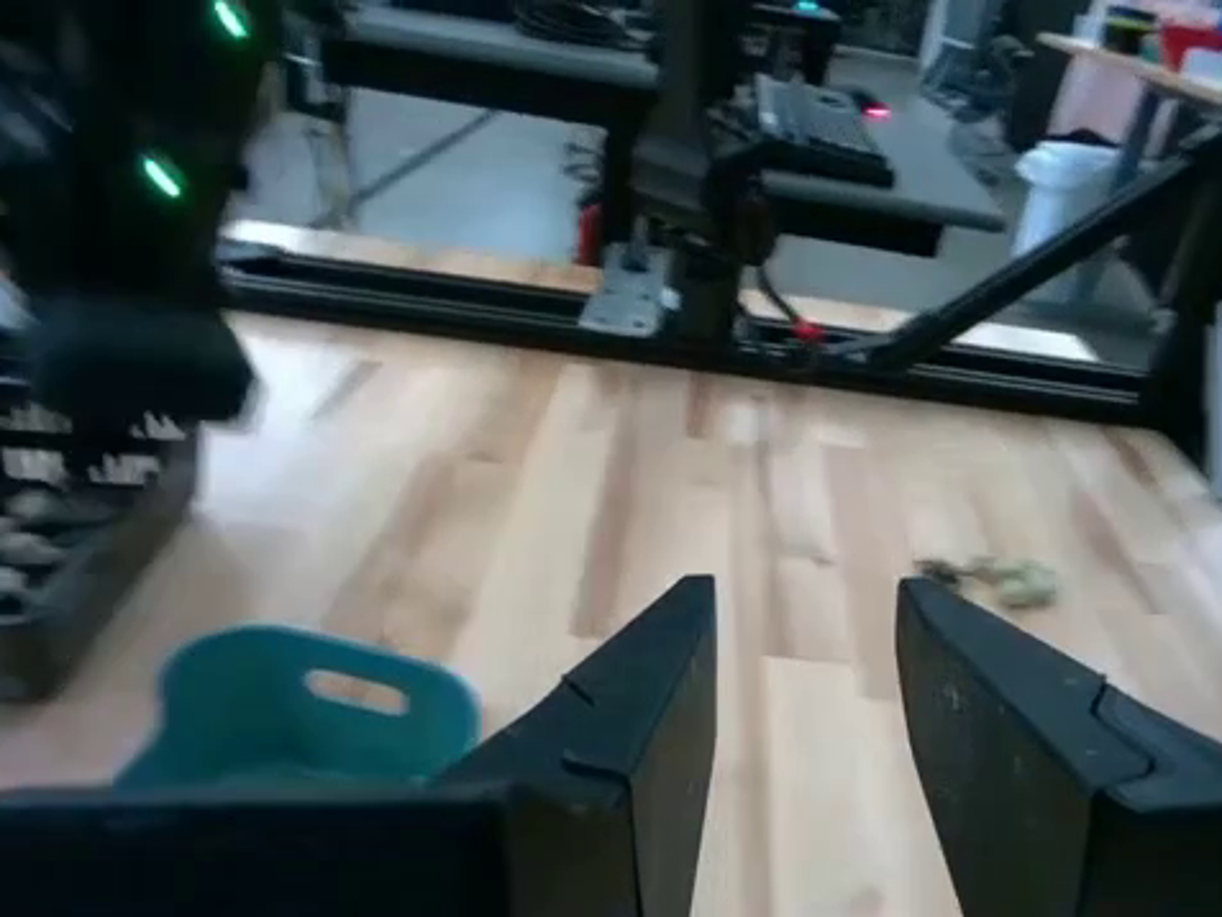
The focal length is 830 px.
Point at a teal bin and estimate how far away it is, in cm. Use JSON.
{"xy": [257, 731], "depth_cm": 27.4}
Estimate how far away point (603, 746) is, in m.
0.06
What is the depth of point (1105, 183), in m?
3.08
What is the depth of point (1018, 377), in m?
0.64
